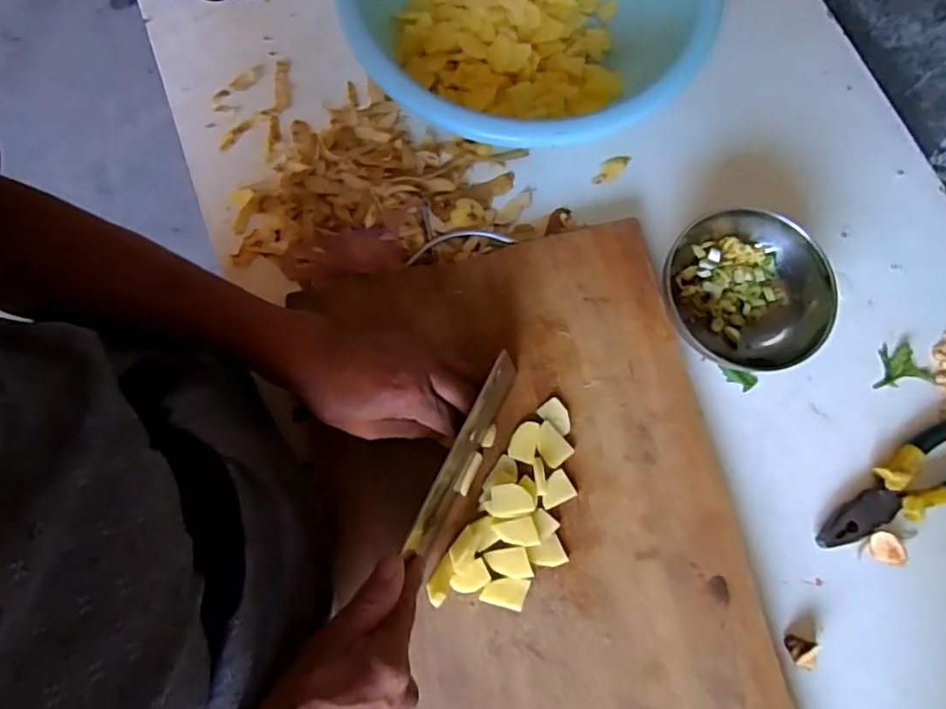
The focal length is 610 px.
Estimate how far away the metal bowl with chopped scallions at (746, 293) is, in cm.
55.0
